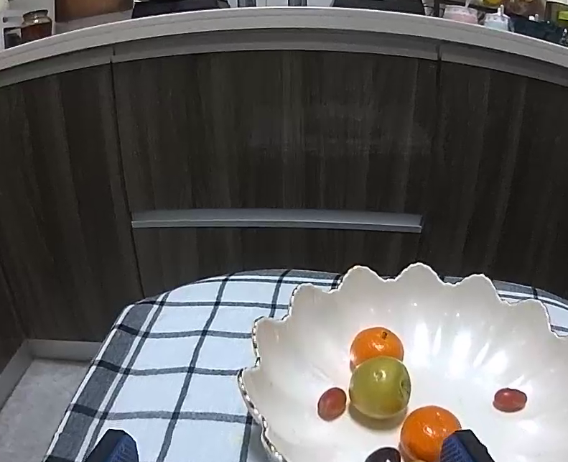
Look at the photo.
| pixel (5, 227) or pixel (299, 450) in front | Pixel (299, 450). |
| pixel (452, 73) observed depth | 29 in. |
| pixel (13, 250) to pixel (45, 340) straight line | 11 in. |
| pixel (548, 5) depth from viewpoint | 35 in. |
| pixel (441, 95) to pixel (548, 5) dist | 22 in. |
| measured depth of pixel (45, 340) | 40 in. |
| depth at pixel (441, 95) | 29 in. |
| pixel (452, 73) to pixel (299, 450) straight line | 27 in. |
